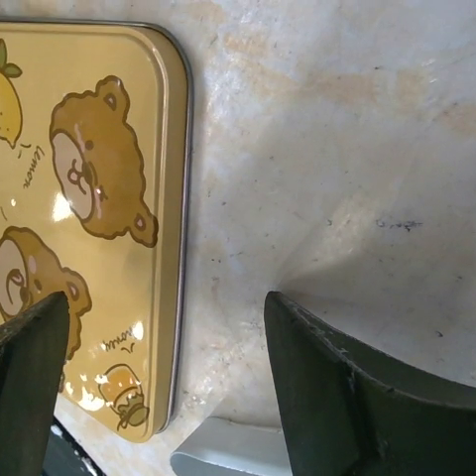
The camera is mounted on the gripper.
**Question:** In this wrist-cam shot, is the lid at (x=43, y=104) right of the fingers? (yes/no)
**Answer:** no

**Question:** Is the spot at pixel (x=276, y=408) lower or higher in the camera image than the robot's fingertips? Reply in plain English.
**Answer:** The spot at pixel (x=276, y=408) is lower in the camera image.

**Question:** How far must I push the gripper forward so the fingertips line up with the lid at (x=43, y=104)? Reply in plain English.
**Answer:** The approach-axis offset between the TCP and the lid at (x=43, y=104) is 7.0 cm.

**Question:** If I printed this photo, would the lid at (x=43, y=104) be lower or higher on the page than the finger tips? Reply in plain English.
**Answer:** In the photo, the lid at (x=43, y=104) appears higher than the finger tips.

